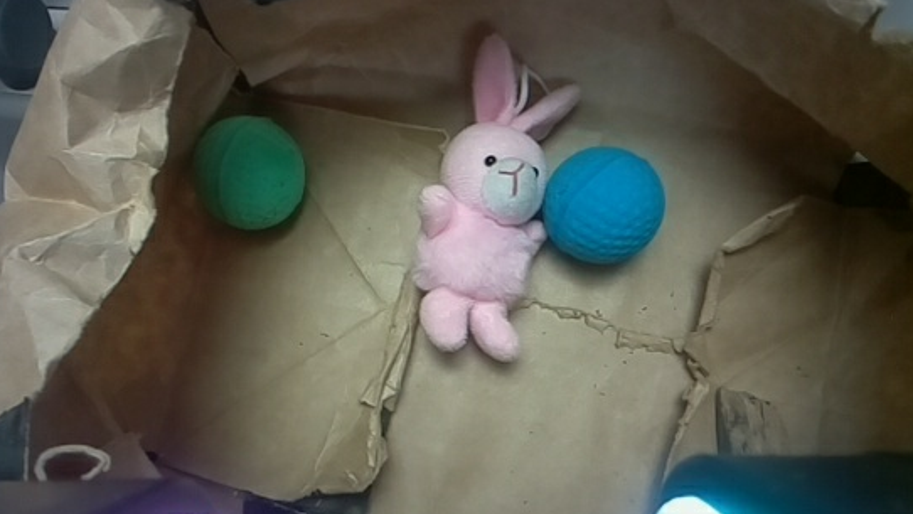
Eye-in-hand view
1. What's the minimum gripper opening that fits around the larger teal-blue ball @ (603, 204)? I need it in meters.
0.040 m wide.
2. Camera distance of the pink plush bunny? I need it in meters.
The depth is 0.186 m.
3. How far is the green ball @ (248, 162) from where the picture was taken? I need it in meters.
It's about 0.197 m away.
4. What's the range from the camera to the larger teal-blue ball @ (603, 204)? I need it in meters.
0.183 m, roughly.
